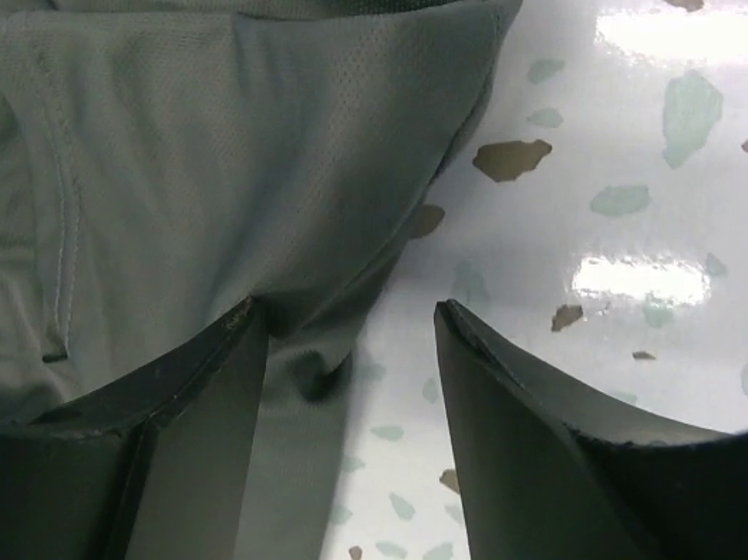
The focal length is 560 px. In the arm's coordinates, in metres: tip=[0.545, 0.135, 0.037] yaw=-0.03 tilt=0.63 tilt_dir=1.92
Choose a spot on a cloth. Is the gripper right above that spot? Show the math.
Cloth: at (177, 107)
Where the gripper would land: (358, 298)
Error right in the picture ≈ -0.051 m
Error up in the picture ≈ 0.053 m
Picture right, in the arm's axes = (cos(yaw), sin(yaw)) = (cos(-0.03), sin(-0.03)) = (1.000, -0.030)
Picture up, in the arm's axes = (-sin(yaw), cos(yaw)) = (0.030, 1.000)
Move = error right · picture right + error up · picture up = -0.051 · (1.000, -0.030) + 0.053 · (0.030, 1.000) = (-0.049, 0.055) m
Goal = tip + move = (0.545, 0.135) + (-0.049, 0.055) = (0.496, 0.190) m
Distance to move = √((-0.049)² + 0.055²) = 0.074 m
Lined up (within 0.02 m)? 0.074 ≥ 0.02, so no
